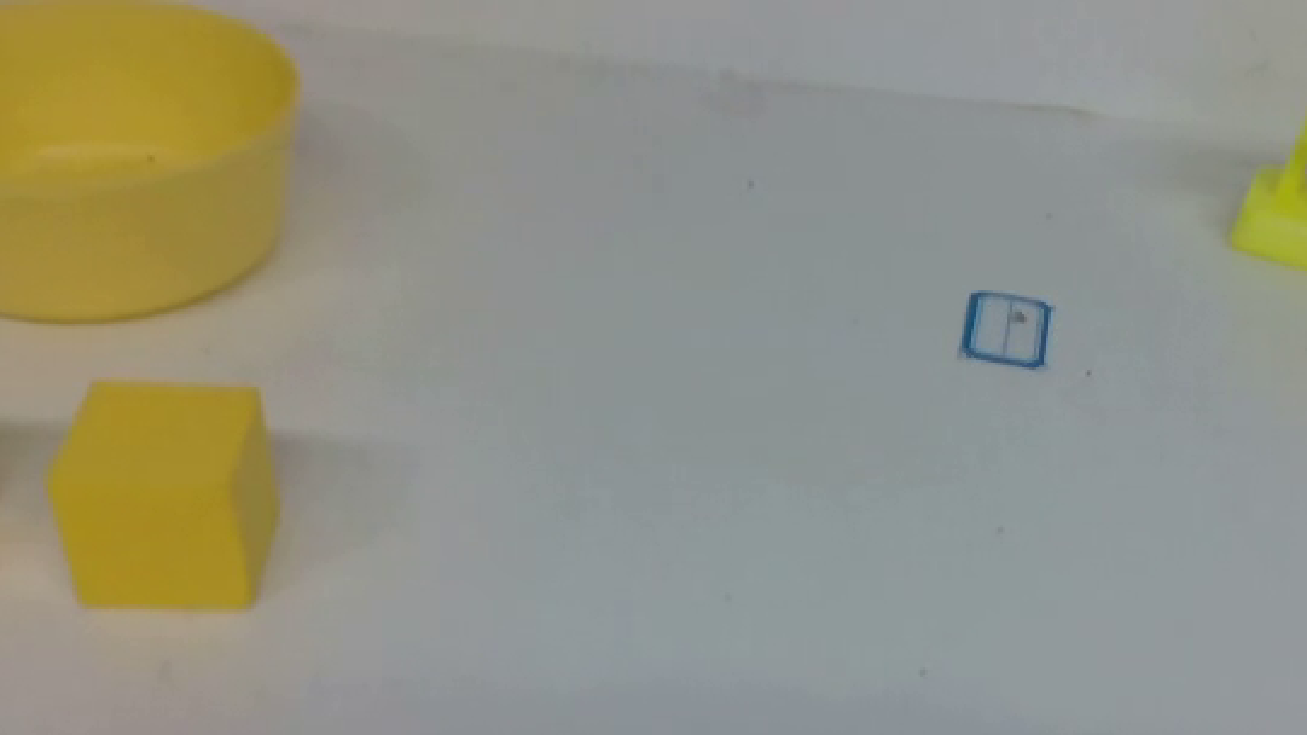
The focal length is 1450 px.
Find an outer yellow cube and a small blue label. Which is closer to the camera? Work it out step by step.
Outer yellow cube: pixel (165, 496), depth ≈ 30.6 cm
Small blue label: pixel (1006, 327), depth ≈ 45.1 cm
Compare the depths: 30.6 < 45.1
Closer to the camera: outer yellow cube
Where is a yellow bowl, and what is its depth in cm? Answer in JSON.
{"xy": [143, 112], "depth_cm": 46.4}
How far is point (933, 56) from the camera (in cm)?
56.0
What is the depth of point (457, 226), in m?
0.465
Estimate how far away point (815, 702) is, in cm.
32.8
